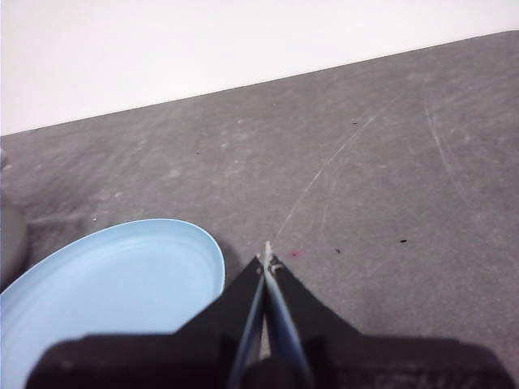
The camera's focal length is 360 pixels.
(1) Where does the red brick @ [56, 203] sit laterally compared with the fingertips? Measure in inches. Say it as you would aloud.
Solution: not in this picture
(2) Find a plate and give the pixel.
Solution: [113, 283]
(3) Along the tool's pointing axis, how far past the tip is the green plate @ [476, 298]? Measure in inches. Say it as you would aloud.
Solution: no green plate in this image
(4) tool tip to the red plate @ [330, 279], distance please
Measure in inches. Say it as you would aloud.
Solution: can't see any red plate
